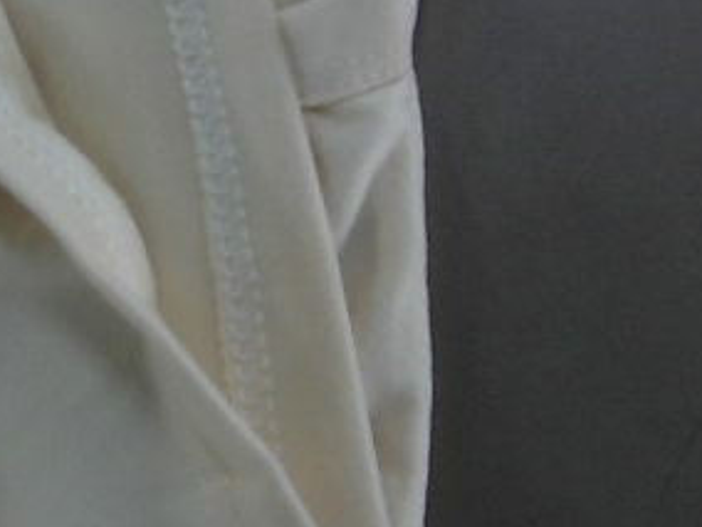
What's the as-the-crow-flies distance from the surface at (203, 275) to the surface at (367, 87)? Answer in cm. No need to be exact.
About 4 cm.
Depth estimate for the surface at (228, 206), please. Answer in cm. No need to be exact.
The surface at (228, 206) sits about 20 cm away.
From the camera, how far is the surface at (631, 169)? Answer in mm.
The depth is 196 mm.
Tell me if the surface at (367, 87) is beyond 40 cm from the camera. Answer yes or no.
no
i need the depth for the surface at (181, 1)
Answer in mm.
Around 199 mm.
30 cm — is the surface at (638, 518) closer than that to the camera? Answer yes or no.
yes
